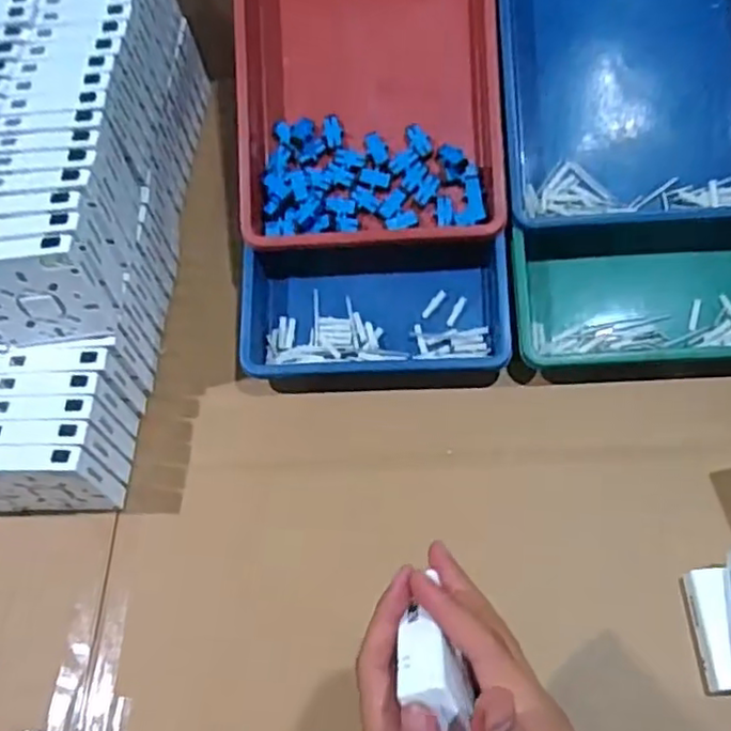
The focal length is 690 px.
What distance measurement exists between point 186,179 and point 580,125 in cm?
40.8

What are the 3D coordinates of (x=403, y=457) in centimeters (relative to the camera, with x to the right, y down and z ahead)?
(3.5, 8.4, 61.2)

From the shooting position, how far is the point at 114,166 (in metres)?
0.602

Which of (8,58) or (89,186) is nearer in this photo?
(89,186)

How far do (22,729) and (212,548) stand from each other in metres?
0.186

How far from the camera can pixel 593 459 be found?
1.944 ft

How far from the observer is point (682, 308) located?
0.617 metres

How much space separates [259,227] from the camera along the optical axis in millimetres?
648

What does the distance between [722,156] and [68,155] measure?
0.559 meters

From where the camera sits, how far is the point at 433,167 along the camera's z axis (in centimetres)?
65.1

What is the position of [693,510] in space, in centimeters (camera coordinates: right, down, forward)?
(27.3, 12.1, 54.9)

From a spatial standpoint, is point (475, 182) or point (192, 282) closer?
point (475, 182)

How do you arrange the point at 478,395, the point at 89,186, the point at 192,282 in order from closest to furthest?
1. the point at 89,186
2. the point at 478,395
3. the point at 192,282

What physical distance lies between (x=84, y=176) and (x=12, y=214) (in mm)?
59

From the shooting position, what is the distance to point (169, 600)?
558mm

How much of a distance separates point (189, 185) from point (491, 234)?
1.130 ft

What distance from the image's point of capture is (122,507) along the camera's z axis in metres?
0.596

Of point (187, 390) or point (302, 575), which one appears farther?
point (187, 390)

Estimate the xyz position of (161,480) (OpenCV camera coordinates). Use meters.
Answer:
(-0.174, 0.100, 0.604)

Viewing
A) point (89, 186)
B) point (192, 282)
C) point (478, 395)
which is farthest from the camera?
point (192, 282)

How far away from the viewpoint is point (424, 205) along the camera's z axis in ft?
2.129

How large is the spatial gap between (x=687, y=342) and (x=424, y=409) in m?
0.244

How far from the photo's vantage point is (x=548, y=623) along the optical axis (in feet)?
1.873
